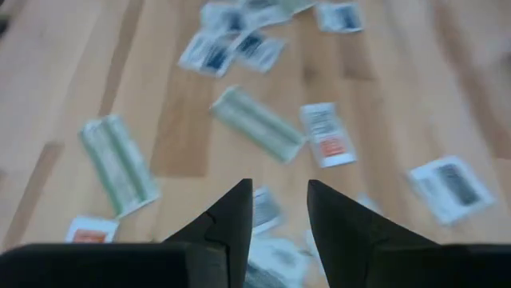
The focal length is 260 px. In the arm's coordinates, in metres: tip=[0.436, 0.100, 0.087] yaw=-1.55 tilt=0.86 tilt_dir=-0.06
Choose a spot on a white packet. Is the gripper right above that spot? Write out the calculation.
White packet: at (329, 138)
Where the gripper would land: (260, 232)
Offset right in the picture ~ 0.063 m
Offset up in the picture ~ 0.083 m
Picture right, in the arm's axes = (cos(yaw), sin(yaw)) = (cos(-1.55), sin(-1.55)) = (0.021, -1.000)
Picture up, in the arm's axes = (-sin(yaw), cos(yaw)) = (1.000, 0.021)
Move = offset right * picture right + offset up * picture up = 0.063 * (0.021, -1.000) + 0.083 * (1.000, 0.021) = (0.084, -0.061) m
Target = tip + move = (0.436, 0.100) + (0.084, -0.061) = (0.520, 0.039) m
Distance to move = sqrt(0.084**2 + (-0.061)**2) = 0.104 m
Lined up (within 0.02 m)? 0.104 >= 0.02, so no
